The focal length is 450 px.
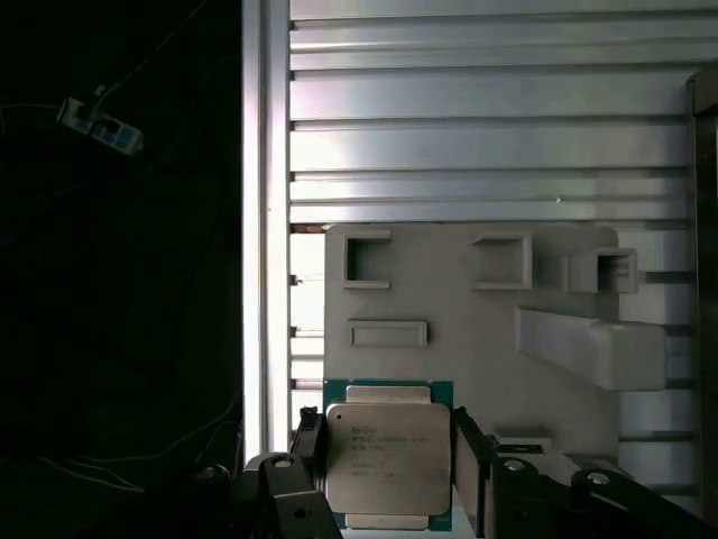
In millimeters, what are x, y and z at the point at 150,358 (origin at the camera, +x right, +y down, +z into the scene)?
(-547, 214, 1176)

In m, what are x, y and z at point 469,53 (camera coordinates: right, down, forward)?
(0.086, -0.172, 0.338)

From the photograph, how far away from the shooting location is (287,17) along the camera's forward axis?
1.127ft

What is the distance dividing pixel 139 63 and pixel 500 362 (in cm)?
128.0

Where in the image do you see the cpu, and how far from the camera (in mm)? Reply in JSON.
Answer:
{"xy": [387, 455], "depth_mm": 150}

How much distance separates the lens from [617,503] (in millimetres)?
96

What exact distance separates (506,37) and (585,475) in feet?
1.09

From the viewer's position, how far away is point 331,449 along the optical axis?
0.495ft

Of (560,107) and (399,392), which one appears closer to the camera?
(399,392)

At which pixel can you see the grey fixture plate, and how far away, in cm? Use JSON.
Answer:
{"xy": [471, 326], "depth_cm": 32.8}

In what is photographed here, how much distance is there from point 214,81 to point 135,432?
964 millimetres

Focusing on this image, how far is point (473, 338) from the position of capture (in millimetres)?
328

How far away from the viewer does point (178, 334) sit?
117.4 centimetres

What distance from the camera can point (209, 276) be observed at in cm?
117.4

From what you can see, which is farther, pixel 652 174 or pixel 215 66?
pixel 215 66

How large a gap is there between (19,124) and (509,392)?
1.44m

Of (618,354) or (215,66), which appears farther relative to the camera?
(215,66)

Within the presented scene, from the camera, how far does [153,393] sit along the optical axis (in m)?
1.18

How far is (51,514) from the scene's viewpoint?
119.8 centimetres
